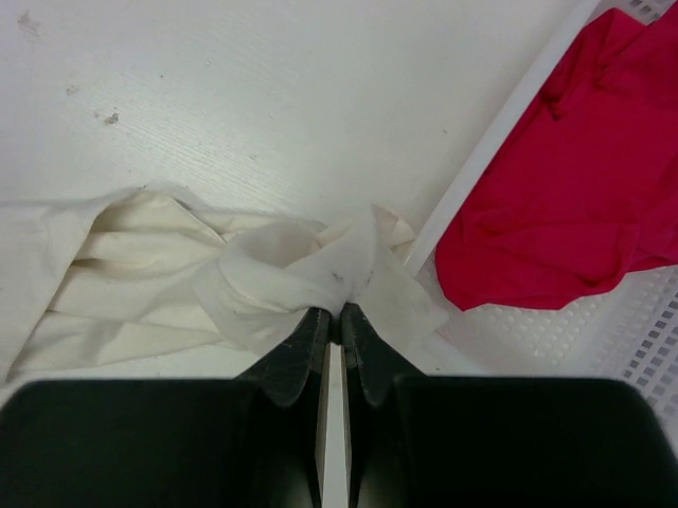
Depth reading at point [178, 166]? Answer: roughly 0.348 m
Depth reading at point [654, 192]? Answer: roughly 0.346 m
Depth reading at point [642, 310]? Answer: roughly 0.383 m
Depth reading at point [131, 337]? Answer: roughly 0.354 m
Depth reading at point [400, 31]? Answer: roughly 0.359 m
